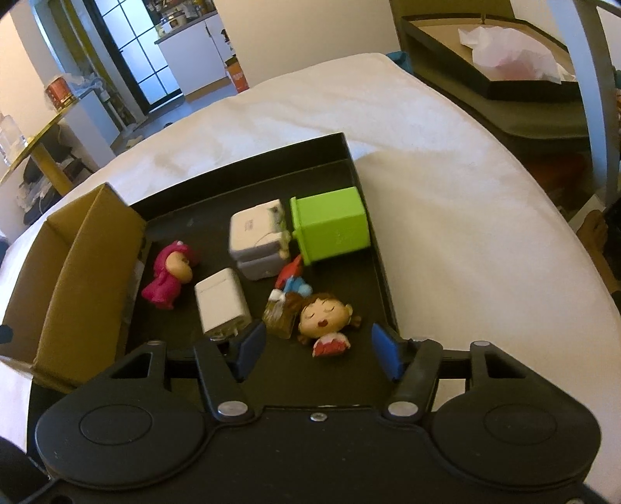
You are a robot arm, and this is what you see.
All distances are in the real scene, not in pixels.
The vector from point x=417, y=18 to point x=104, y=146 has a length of 1.913 m.
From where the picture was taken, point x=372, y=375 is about 0.164 m away.
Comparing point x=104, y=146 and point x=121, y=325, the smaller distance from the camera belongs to point x=121, y=325.
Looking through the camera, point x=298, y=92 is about 0.454 m away.
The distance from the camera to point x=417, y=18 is 0.446 m.
